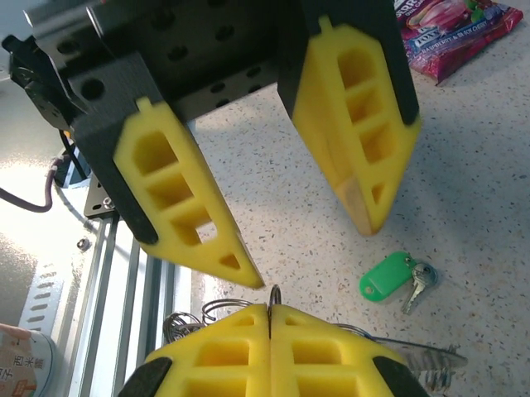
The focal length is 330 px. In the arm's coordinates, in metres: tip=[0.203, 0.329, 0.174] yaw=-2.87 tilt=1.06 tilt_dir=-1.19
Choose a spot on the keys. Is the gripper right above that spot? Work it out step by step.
Keys: at (388, 277)
Going straight down, the gripper lands at: (316, 378)
Offset right in the image: about 0.061 m
Offset up in the image: about 0.066 m
Image right, in the arm's axes = (cos(yaw), sin(yaw)) = (cos(-2.87), sin(-2.87)) = (-0.963, -0.268)
Image up, in the arm's axes = (-sin(yaw), cos(yaw)) = (0.268, -0.963)
Move = offset right * image right + offset up * image up = 0.061 * (-0.963, -0.268) + 0.066 * (0.268, -0.963) = (-0.041, -0.080) m
New position = tip + move = (0.203, 0.329) + (-0.041, -0.080) = (0.162, 0.249) m
Length of the move = sqrt((-0.041)^2 + (-0.080)^2) = 0.090 m
Lined up (within 0.02 m)? 0.090 >= 0.02, so no
